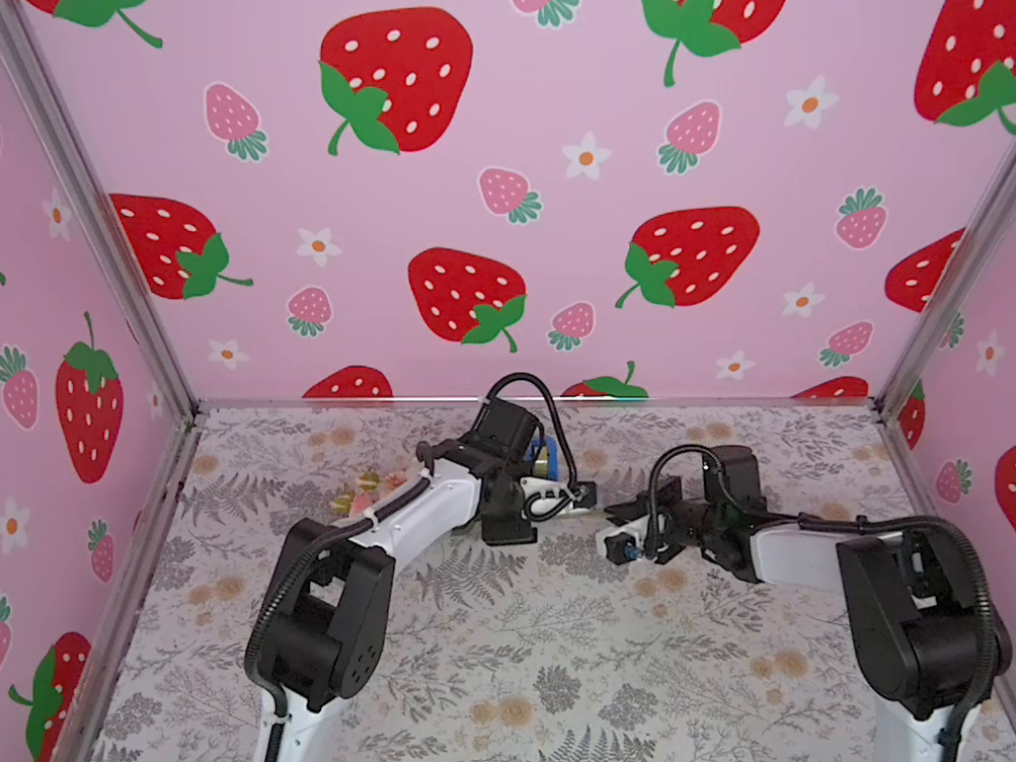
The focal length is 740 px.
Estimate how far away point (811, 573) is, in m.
0.686
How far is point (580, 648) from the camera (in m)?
0.956
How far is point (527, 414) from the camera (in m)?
0.848
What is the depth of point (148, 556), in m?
1.081
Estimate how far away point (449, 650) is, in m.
0.957
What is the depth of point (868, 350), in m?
1.194
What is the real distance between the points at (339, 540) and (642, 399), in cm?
79.2
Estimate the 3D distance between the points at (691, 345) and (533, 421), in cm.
44.4
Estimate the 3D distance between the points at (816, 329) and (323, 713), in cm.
95.1
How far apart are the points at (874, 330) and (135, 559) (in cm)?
118.9
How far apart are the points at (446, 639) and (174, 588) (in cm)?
38.4
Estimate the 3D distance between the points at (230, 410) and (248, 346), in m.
0.116
